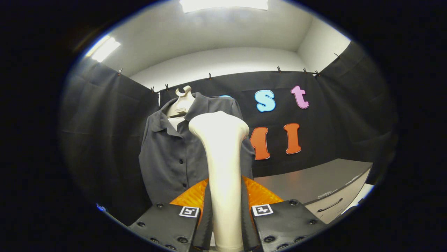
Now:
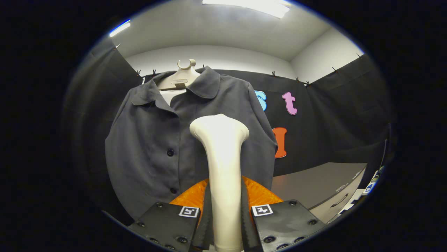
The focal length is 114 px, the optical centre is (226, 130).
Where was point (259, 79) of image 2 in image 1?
[265, 78]
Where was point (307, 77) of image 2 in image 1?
[316, 66]
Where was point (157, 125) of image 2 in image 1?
[171, 144]
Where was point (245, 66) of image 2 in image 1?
[252, 64]
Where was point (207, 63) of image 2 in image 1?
[213, 70]
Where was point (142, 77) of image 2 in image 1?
[157, 93]
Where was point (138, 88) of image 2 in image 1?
[154, 116]
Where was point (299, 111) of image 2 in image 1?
[310, 103]
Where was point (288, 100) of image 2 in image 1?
[297, 94]
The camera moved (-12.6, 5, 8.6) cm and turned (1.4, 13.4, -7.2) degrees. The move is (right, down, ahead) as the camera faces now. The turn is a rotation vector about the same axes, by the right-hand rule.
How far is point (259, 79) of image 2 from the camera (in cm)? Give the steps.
In image 1: (265, 78)
Lens distortion: too large to triangulate
Depth ≈ 115.7 cm
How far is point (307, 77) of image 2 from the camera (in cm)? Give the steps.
In image 1: (316, 66)
Lens distortion: too large to triangulate
Depth ≈ 160.8 cm
